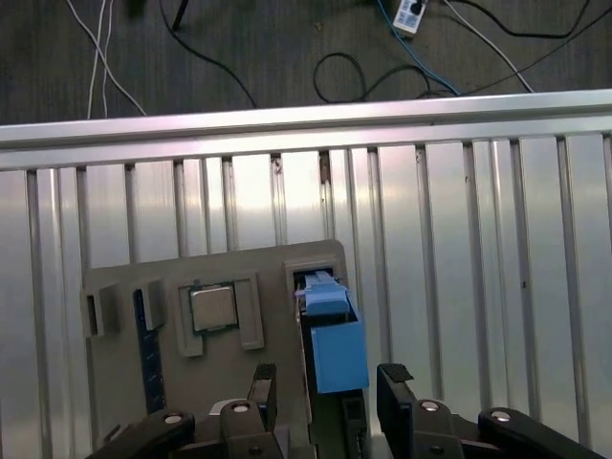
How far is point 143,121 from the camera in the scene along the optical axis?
30.9 cm

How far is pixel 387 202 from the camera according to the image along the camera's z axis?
314mm

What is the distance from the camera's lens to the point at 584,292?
315mm

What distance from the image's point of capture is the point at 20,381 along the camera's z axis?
304 mm

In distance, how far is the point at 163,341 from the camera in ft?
0.974

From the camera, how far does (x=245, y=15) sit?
1.160 meters

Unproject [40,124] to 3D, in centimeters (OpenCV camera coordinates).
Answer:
(-21.6, -8.9, 30.7)

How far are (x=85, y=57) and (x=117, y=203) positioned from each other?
44.06 inches

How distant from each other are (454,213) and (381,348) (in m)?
0.127

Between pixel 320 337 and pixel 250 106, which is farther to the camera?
pixel 250 106

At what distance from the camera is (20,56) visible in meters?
1.154

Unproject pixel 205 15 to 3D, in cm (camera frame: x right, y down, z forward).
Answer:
(-30.3, -67.1, 115.8)

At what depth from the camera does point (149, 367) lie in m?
0.280

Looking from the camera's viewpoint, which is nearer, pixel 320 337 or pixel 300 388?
pixel 320 337

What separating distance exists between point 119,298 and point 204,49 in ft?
3.518

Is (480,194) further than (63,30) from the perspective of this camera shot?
No

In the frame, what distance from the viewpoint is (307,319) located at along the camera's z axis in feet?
0.505

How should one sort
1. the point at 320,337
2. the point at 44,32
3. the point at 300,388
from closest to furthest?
the point at 320,337 < the point at 300,388 < the point at 44,32

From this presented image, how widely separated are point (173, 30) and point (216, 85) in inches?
8.66

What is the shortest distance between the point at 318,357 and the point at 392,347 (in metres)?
0.180

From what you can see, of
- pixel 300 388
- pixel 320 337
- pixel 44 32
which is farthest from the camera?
pixel 44 32

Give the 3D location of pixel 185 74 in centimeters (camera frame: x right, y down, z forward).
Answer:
(-36.0, -48.9, 115.6)

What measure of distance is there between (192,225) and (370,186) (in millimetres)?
150
